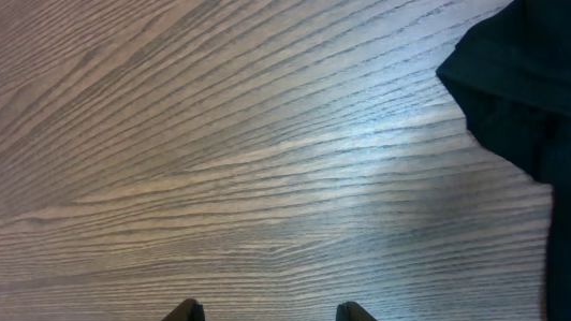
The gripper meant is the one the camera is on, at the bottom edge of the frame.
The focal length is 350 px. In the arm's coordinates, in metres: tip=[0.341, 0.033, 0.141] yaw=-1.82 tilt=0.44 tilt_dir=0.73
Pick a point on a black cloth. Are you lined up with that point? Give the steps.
Black cloth: pixel (527, 70)
Where the gripper would land: (351, 205)
Offset right in the image ≈ 0.084 m
Offset up in the image ≈ 0.080 m
Image right, in the arm's axes = (cos(yaw), sin(yaw)) = (cos(-1.82), sin(-1.82)) = (-0.247, -0.969)
Image up, in the arm's axes = (-sin(yaw), cos(yaw)) = (0.969, -0.247)
Move = offset right × image right + offset up × image up = 0.084 × (-0.247, -0.969) + 0.080 × (0.969, -0.247) = (0.057, -0.101) m
Goal = tip + move = (0.341, 0.033) + (0.057, -0.101) = (0.398, -0.068) m
Length of the move = √(0.057² + (-0.101)²) = 0.116 m
Lined up (within 0.02 m)? 0.116 ≥ 0.02, so no
